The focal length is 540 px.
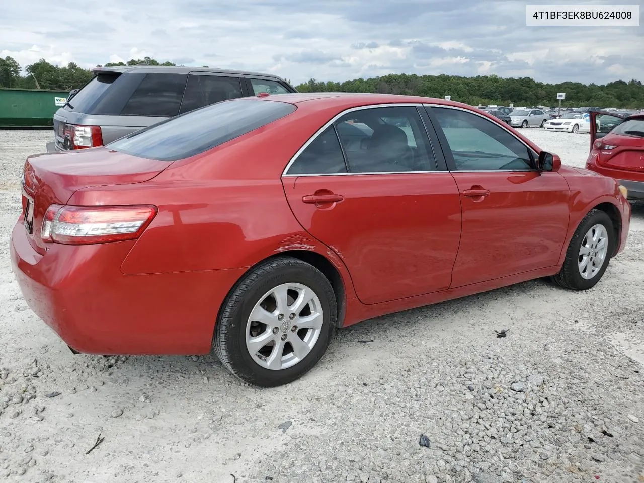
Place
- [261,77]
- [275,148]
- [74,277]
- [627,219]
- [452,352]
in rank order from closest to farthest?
[74,277] < [275,148] < [452,352] < [627,219] < [261,77]

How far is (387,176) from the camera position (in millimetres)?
3316

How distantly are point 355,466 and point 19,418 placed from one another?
1.66m

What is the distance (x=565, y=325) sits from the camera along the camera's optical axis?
3.97 meters

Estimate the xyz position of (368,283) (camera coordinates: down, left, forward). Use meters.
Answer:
(0.25, -0.28, 3.25)

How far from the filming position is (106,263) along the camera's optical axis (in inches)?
94.1

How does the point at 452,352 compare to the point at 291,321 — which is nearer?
the point at 291,321

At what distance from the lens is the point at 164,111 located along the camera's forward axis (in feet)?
21.7

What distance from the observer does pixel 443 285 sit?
3664mm

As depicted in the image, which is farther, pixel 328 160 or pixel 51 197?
pixel 328 160

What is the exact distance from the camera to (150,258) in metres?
2.46

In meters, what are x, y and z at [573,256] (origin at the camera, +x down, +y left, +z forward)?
(0.13, -2.10, 4.50)

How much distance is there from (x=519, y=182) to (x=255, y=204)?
2.16m

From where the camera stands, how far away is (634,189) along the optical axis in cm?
720

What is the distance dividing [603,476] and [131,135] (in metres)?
3.34

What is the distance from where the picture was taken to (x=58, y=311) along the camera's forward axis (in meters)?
2.44

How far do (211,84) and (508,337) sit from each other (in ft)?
16.7

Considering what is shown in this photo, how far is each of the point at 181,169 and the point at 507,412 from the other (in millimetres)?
2091

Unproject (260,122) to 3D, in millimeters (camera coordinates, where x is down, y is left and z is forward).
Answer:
(-674, 349, 3061)

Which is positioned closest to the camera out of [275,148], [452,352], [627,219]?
[275,148]

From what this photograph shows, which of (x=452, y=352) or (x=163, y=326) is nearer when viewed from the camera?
(x=163, y=326)

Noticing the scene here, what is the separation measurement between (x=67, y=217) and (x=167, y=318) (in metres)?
0.65

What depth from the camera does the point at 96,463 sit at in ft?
7.73
